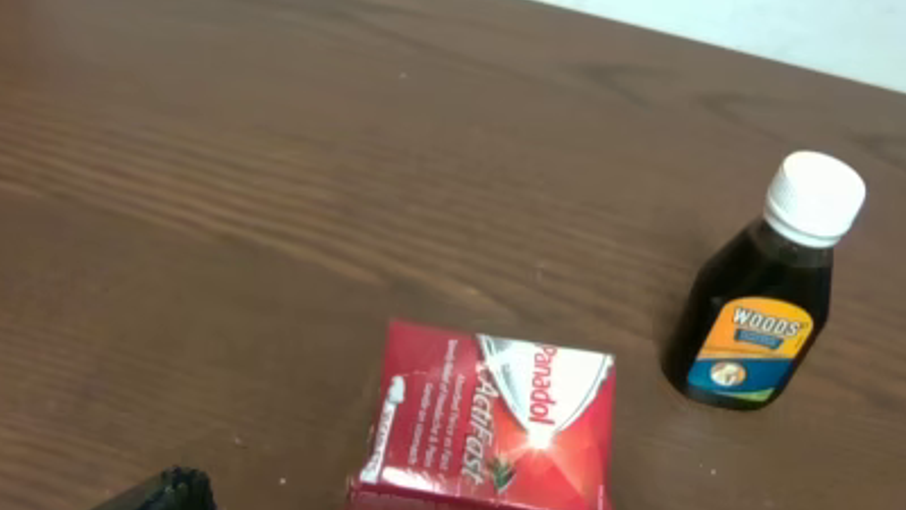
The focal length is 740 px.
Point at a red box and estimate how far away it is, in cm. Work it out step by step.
Location: (481, 479)
Endpoints: (374, 428), (606, 464)
Apparent size = √((606 − 374)² + (464 − 428)²) = 235 px
True size ≈ 7.6 cm
Depth = focal length × true size / apparent size = 740 × 7.6 / 235 = 23.9 cm
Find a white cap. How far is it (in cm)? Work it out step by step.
Location: (818, 187)
Endpoints: (793, 241), (833, 160)
Apparent size = √((833 − 793)² + (241 − 160)²) = 90 px
True size ≈ 3.2 cm
Depth = focal length × true size / apparent size = 740 × 3.2 / 90 = 26.3 cm
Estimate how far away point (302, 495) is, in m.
0.249
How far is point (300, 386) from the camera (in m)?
0.282
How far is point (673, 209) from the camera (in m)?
0.415
